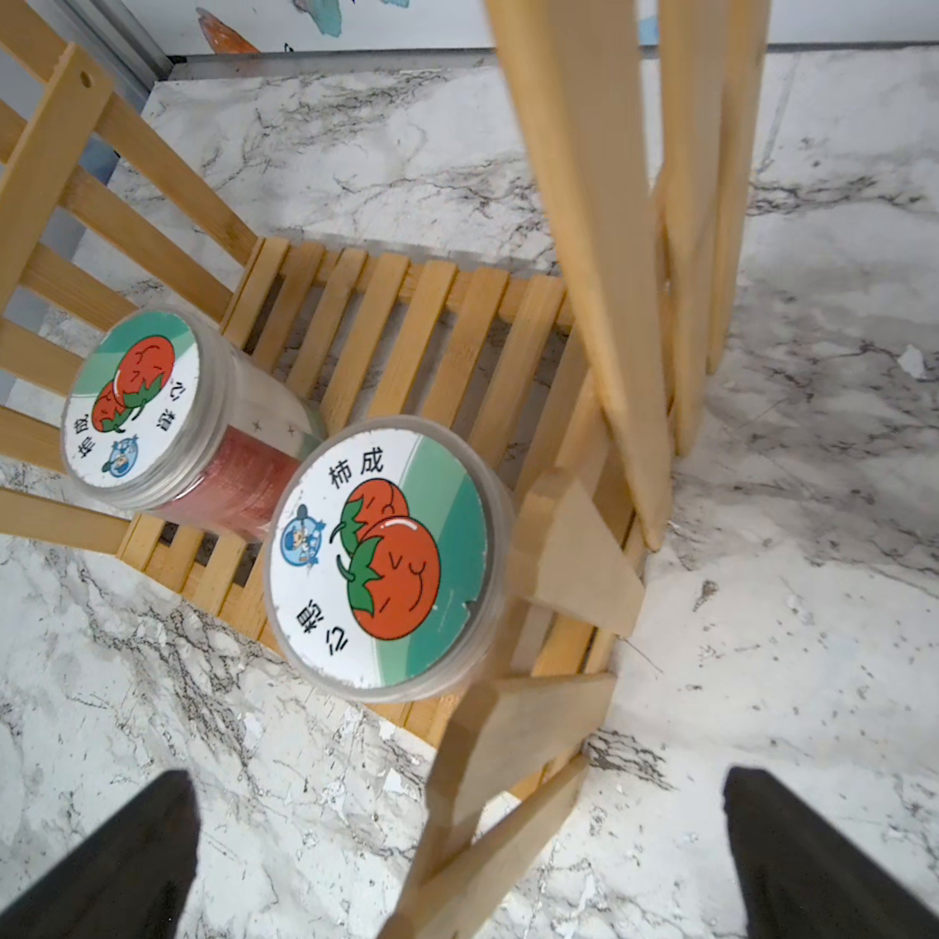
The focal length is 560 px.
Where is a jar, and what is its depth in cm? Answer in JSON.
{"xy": [187, 435], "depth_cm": 20.9}
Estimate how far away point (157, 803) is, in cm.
8.7
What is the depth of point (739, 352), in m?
0.249
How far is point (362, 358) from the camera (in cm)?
30.6
